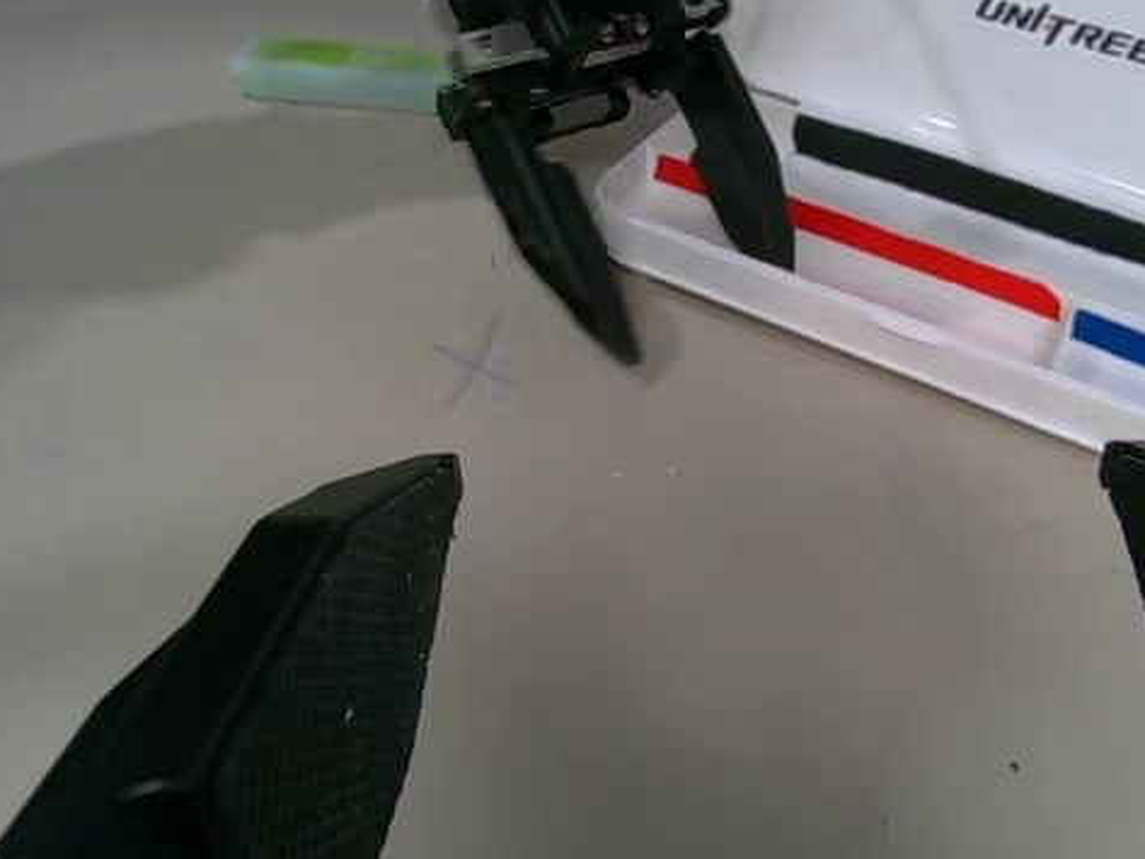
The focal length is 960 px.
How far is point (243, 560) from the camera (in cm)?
7.2
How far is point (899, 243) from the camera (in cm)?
29.9
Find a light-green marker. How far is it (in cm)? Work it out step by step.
Position in the image: (337, 68)
Edge pixels: (338, 105), (343, 42)
Size in the image = sqrt((343 - 338)^2 + (105 - 42)^2) = 63 px
Real size ≈ 2.3 cm
Depth = focal length * real size / size in the image = 960 * 2.3 / 63 = 35.0 cm
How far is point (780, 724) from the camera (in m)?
0.186
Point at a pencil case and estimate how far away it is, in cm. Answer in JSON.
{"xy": [1088, 85], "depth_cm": 28.6}
